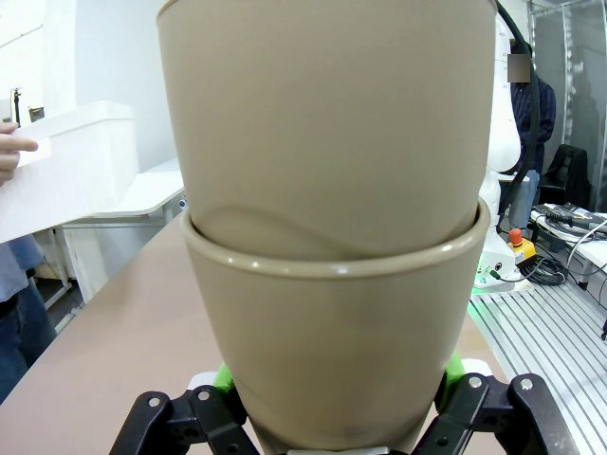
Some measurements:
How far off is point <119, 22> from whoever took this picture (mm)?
Point <119, 22> sits about 1816 mm away.

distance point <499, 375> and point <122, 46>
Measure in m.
It comes to 2.622 m.

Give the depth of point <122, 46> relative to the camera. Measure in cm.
Depth: 191.6 cm.

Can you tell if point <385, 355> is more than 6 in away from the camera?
No

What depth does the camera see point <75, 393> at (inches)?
It's about 12.2 in away.

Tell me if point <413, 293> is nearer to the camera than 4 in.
Yes

